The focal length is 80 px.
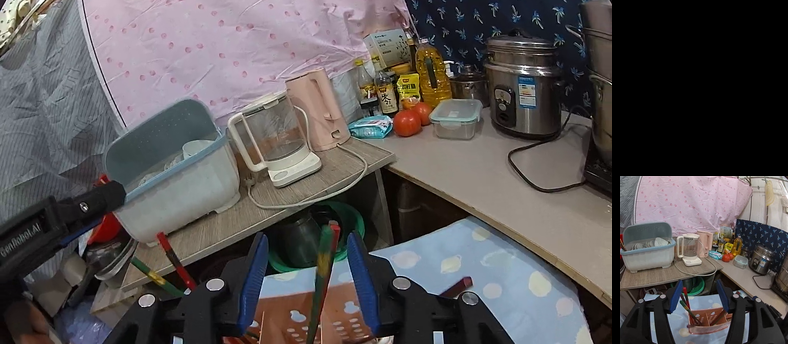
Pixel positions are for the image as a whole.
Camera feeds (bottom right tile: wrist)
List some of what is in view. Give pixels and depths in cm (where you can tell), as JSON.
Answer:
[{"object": "clear kettle", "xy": [689, 251]}, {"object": "green basin", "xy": [697, 286], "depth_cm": 79.6}, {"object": "dish box", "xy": [647, 253], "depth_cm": 37.7}]

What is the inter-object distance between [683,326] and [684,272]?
34.0 centimetres

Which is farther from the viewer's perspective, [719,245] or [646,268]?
[719,245]

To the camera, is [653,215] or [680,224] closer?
[653,215]

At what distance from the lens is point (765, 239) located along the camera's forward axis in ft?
2.437

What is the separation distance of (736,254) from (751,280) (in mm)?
378

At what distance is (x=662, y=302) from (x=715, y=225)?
1013mm

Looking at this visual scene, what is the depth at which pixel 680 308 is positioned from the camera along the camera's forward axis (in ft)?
1.101

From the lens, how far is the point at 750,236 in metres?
0.935

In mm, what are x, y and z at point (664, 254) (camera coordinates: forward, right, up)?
(449, -244, 36)

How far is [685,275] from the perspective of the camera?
0.498 metres

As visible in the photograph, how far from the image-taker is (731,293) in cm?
8.6

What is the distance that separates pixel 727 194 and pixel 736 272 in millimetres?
944

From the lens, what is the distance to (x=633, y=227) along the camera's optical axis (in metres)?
0.359

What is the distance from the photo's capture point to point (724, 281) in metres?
0.797

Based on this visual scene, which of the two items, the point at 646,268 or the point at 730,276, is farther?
the point at 730,276

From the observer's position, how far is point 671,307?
0.064 metres

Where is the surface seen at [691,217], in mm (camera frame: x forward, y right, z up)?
(695, -122, 413)
